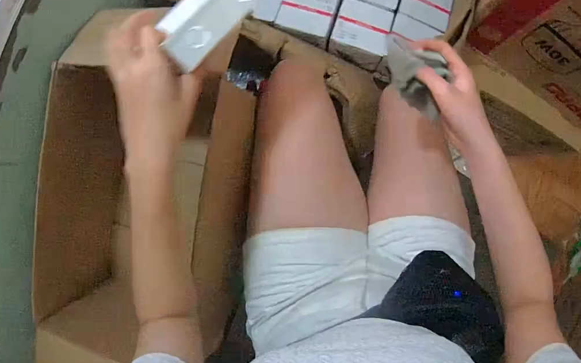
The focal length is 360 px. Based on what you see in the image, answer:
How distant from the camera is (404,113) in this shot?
56.2cm

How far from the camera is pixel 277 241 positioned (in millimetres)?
508

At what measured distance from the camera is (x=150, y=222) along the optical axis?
32.3cm

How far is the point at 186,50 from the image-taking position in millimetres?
309

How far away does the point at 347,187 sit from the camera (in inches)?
20.99

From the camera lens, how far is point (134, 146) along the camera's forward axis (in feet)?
1.02

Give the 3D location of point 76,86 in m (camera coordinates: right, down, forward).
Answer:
(-0.349, -0.162, 0.497)

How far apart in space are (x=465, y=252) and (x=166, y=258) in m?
0.42

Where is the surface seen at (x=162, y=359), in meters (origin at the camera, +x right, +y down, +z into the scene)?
(-0.115, 0.165, 0.283)

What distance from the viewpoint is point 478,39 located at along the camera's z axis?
1.984 feet

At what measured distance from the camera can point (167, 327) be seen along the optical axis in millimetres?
340

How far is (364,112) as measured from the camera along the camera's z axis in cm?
66.3

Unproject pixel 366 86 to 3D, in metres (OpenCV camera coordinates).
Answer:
(0.154, -0.190, 0.684)
